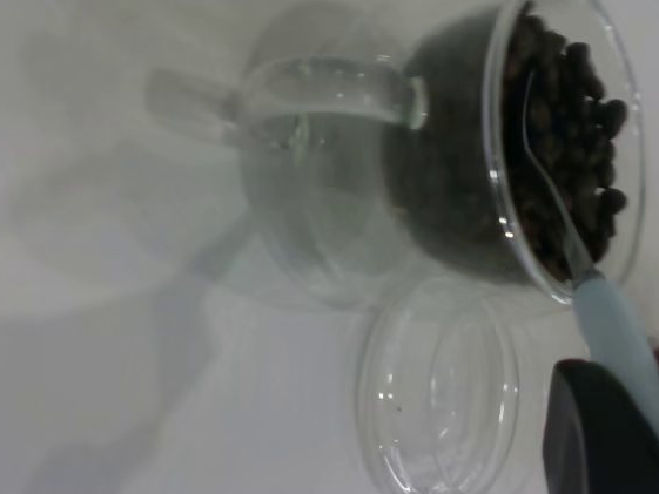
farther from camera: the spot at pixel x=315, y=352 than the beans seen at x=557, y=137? Yes.
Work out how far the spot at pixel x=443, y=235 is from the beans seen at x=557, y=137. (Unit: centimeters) 4.0 centimeters.
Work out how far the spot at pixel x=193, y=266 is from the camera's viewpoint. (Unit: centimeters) 19.7 centimeters.
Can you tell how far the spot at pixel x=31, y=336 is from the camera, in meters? 0.166 meters.
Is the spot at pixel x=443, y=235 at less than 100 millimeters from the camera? No.
